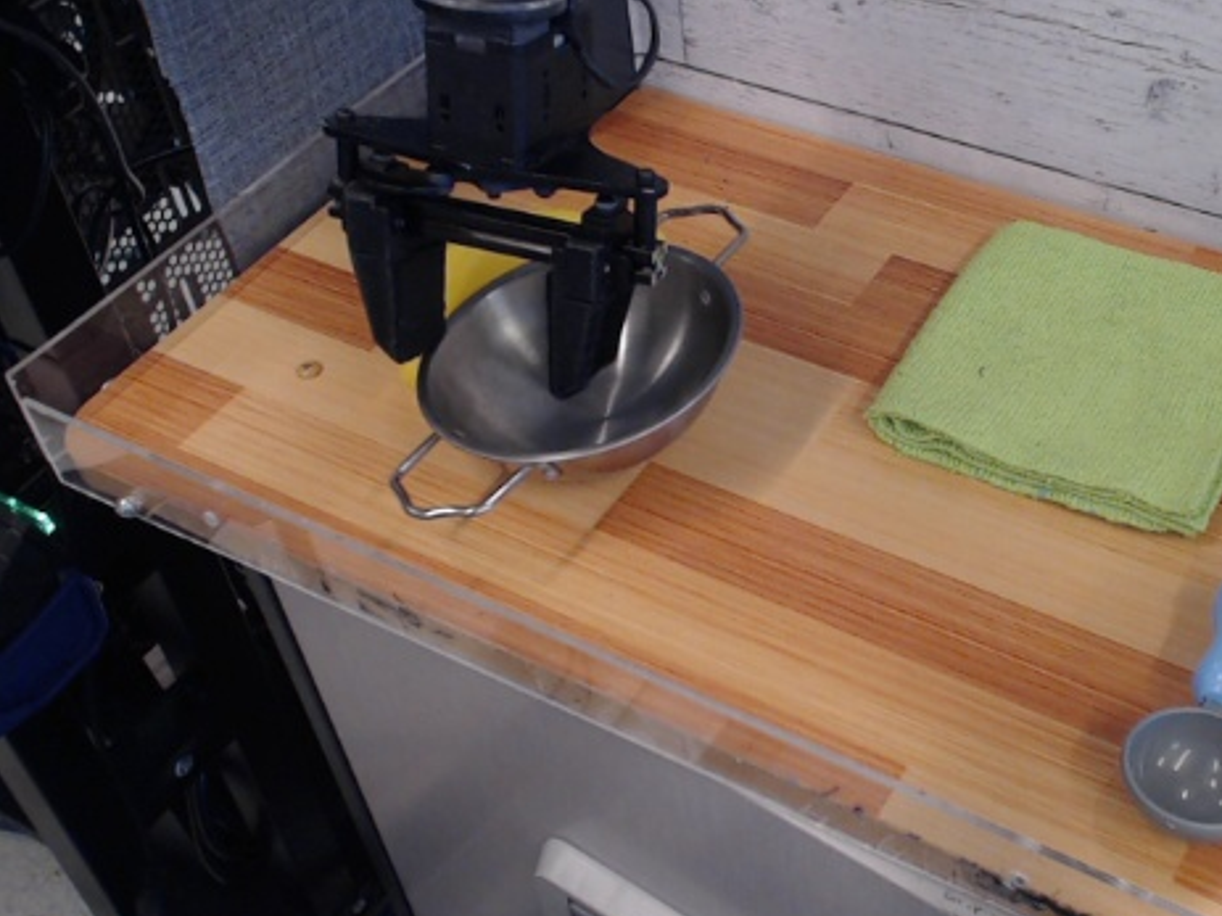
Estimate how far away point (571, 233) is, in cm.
43.6
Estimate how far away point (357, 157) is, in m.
0.459
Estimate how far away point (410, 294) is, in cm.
47.2
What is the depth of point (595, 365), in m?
0.472
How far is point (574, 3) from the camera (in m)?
0.441
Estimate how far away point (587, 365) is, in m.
0.454
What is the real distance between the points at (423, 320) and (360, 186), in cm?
4.8
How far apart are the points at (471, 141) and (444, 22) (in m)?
0.032
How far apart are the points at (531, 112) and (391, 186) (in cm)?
5.3
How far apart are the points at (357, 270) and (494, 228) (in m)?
0.044
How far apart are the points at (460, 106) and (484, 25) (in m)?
0.029
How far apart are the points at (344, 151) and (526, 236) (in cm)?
6.0
